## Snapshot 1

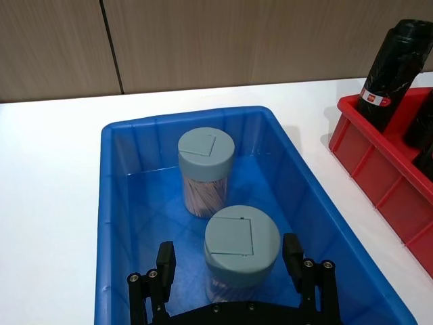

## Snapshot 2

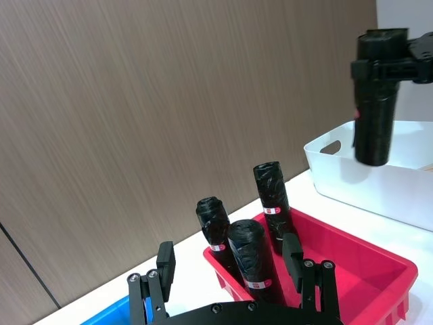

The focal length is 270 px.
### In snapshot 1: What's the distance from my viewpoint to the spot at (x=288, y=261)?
approx. 16.8 cm

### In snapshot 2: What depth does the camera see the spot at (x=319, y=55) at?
approx. 69.1 cm

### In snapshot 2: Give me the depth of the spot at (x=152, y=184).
approx. 55.8 cm

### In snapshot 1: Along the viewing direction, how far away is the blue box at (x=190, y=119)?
approx. 28.0 cm

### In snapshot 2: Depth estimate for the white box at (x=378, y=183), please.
approx. 45.8 cm

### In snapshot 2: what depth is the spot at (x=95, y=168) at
approx. 50.3 cm

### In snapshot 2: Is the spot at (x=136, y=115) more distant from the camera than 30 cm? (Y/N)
Y

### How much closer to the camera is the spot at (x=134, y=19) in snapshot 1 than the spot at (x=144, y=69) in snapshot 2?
14.6 cm

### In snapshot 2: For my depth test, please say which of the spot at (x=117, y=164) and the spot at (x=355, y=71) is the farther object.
the spot at (x=117, y=164)

